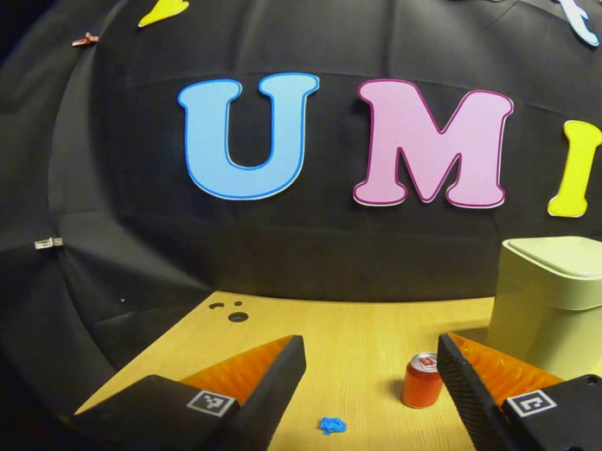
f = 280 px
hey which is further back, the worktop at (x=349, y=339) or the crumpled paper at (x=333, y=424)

The worktop.

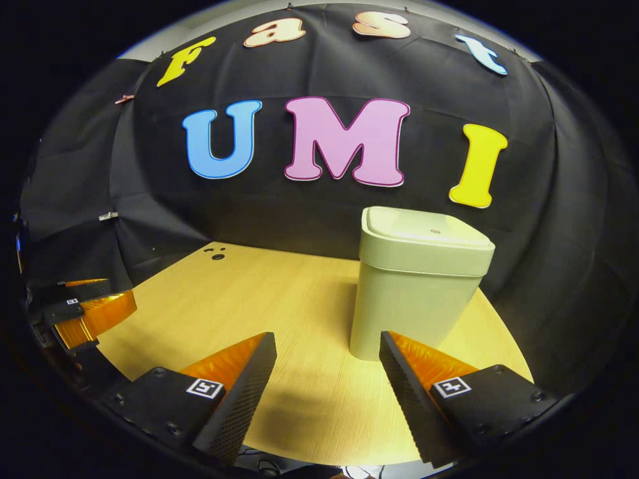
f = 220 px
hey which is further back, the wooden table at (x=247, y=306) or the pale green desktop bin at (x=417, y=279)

The wooden table.

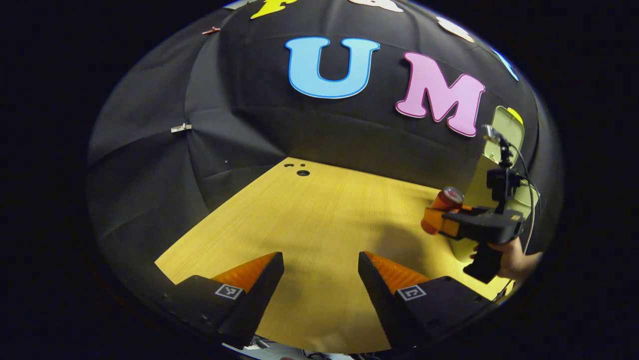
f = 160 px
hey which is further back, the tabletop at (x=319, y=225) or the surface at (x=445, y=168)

The surface at (x=445, y=168).

